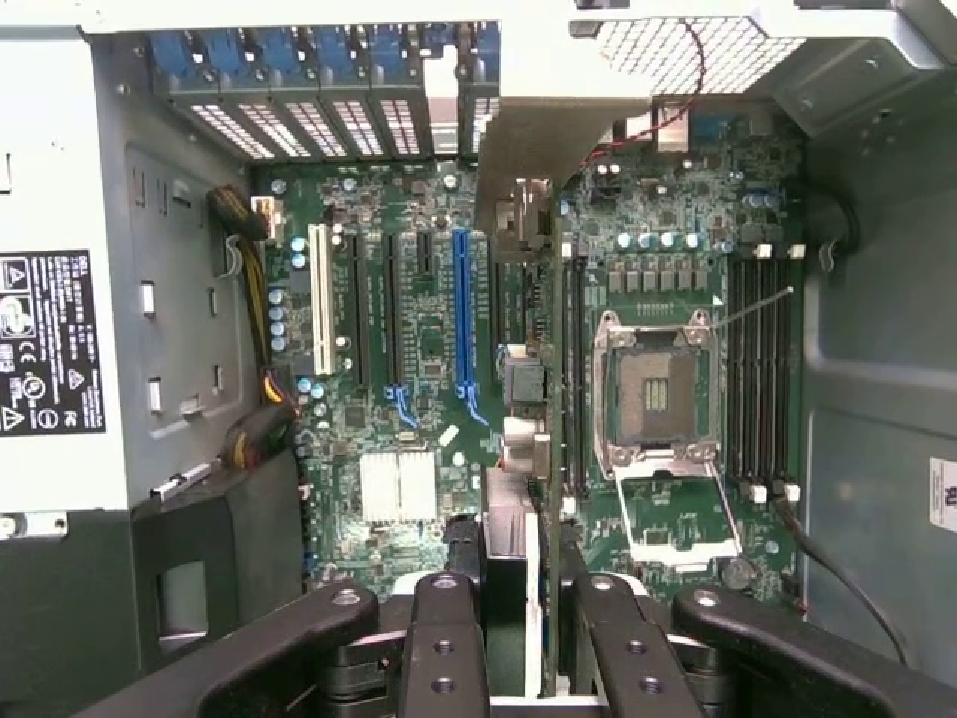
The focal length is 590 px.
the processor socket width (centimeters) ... 7.8
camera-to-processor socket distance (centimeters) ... 35.5
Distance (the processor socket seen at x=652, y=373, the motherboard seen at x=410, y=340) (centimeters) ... 14.7
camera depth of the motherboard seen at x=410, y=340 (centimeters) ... 35.2
